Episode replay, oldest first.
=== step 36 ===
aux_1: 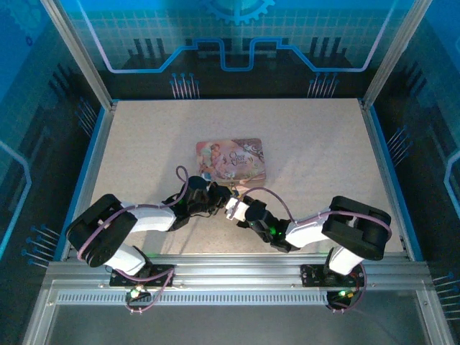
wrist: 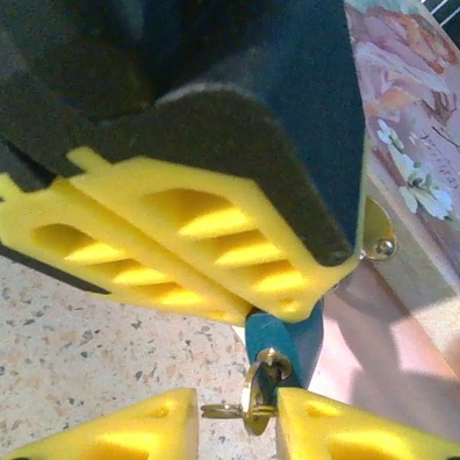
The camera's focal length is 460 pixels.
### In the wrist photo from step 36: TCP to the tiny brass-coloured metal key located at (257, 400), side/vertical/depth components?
right: 0.4cm, up: 0.4cm and back: 0.1cm

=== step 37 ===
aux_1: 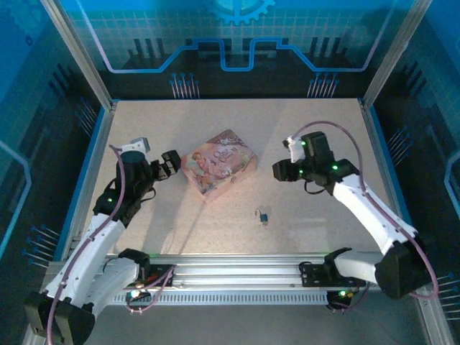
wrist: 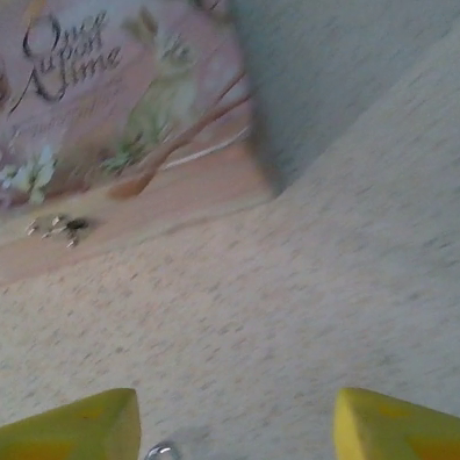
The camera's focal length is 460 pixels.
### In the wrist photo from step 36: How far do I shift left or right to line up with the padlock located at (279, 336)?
right: 0.9cm

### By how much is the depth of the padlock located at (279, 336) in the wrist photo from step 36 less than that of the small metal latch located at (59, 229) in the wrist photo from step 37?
15.7cm

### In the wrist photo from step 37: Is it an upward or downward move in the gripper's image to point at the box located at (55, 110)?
up

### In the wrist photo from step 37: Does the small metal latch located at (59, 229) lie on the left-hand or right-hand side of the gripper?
left

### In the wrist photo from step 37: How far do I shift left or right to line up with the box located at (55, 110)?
left: 9.7cm

